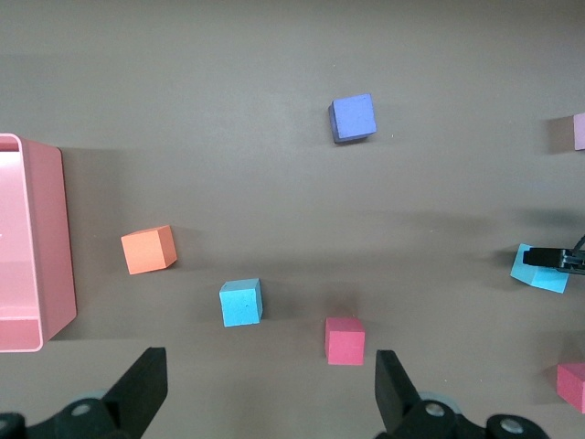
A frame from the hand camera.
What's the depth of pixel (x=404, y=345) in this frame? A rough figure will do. 26 inches.
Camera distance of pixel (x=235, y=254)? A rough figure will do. 24 inches.
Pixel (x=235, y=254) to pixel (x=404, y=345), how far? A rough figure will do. 14 inches.
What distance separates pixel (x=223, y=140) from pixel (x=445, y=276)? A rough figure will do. 18 inches.
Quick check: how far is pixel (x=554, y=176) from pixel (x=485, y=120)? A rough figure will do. 6 inches.
